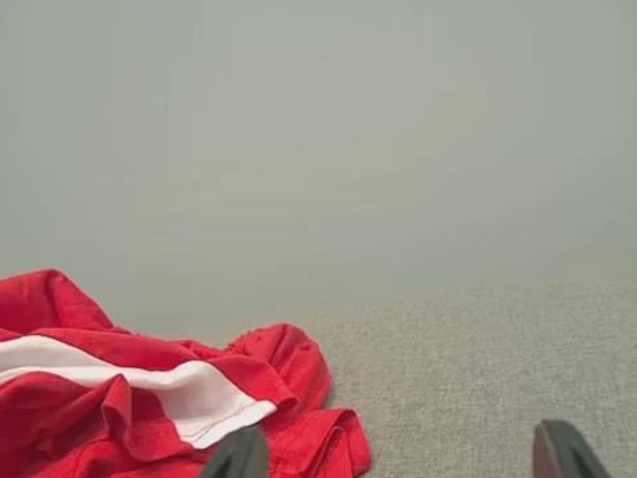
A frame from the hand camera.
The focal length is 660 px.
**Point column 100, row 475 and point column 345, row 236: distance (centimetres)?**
Around 58.8cm, point to point.

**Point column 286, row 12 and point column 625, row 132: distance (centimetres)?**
Around 38.5cm, point to point.

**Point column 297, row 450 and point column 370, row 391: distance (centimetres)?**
Around 8.7cm, point to point.

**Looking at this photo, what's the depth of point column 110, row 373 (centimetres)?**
About 28.5cm from the camera.

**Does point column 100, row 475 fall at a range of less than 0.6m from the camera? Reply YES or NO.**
YES

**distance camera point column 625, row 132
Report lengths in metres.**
Maybe 0.722m.

